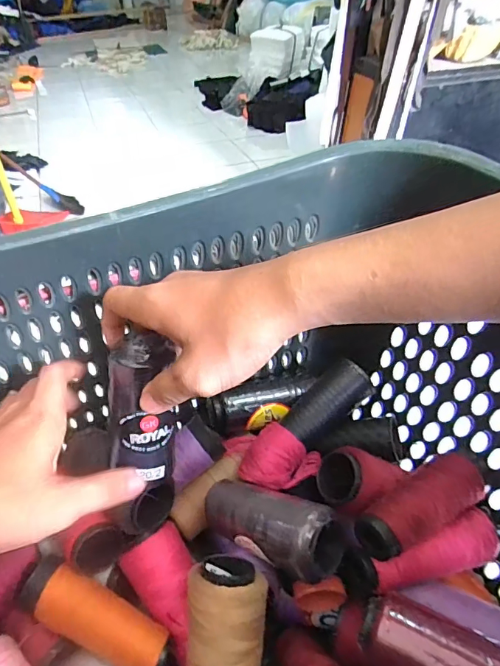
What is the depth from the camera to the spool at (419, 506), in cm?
32.3
